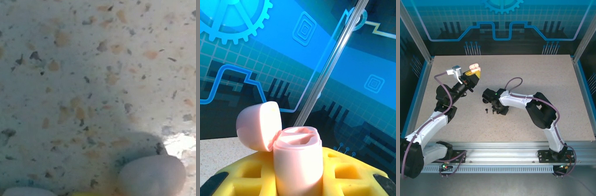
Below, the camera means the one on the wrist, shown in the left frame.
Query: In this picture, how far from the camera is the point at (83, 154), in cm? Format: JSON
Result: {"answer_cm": 9.1}
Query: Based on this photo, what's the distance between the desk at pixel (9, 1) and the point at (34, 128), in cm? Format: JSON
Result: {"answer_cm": 3.3}
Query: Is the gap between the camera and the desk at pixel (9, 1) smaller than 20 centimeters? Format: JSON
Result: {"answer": true}
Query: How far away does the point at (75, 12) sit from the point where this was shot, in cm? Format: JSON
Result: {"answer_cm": 8.2}
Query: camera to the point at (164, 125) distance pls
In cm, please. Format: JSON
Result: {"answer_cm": 9.2}
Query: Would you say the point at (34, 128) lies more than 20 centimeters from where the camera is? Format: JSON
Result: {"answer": false}
